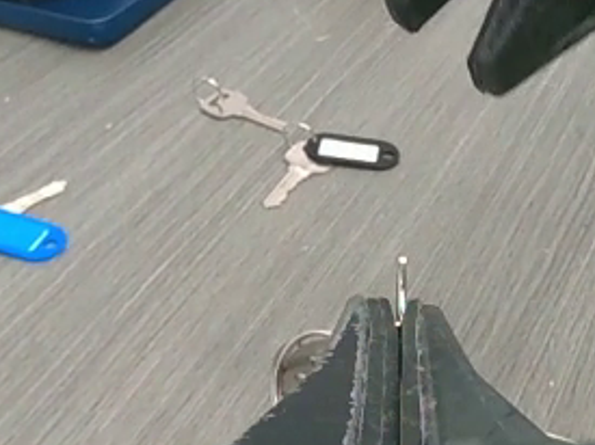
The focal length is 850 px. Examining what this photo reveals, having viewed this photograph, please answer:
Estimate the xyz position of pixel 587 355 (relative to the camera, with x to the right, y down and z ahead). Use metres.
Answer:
(0.120, 0.055, 0.339)

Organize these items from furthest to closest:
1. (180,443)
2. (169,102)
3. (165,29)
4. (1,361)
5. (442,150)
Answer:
(165,29) > (169,102) > (442,150) > (1,361) > (180,443)

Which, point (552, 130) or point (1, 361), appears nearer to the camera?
point (1, 361)

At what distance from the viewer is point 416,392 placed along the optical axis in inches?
3.94

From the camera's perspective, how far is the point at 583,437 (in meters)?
0.31

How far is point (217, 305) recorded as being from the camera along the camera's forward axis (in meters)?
0.37

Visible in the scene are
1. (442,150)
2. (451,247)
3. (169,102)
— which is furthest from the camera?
(169,102)

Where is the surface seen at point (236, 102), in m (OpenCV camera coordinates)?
(-0.032, -0.066, 0.477)

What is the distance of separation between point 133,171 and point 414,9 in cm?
26.5

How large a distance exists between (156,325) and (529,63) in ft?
0.75

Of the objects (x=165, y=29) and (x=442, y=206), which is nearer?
(x=442, y=206)

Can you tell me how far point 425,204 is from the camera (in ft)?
1.35

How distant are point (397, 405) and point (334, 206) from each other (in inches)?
12.42

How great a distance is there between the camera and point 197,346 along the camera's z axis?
0.35m

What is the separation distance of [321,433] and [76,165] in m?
0.37

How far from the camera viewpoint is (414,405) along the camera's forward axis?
96 millimetres

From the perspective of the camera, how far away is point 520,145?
442 millimetres

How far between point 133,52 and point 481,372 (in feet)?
0.97

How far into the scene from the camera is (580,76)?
1.607ft

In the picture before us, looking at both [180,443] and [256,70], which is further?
[256,70]

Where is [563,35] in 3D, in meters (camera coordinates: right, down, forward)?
(0.056, -0.040, 0.174)

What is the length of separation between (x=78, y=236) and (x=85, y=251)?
1.1 cm

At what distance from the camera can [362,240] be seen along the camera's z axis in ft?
1.29
